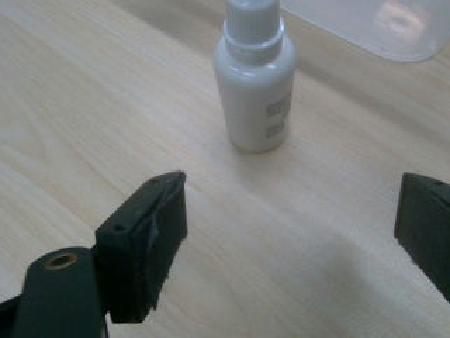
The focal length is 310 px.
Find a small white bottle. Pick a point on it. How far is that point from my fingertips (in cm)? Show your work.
Where the fingertips would meet: pixel (286, 186), depth ≈ 11.2 cm
Small white bottle: pixel (255, 52), depth ≈ 9.5 cm
Forward = object depth - fingertip depth = 9.5 - 11.2 = -1.7 cm
Right of the fingertips ≈ -1.1 cm
Down from the fingertips ≈ -4.3 cm
Distance = sqrt(forward^2 + right^2 + down^2) = sqrt((-1.7)^2 + (-1.1)^2 + (-4.3)^2) = 4.8 cm
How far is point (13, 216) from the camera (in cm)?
13.6
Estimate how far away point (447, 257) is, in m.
0.074
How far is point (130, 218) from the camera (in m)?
0.067
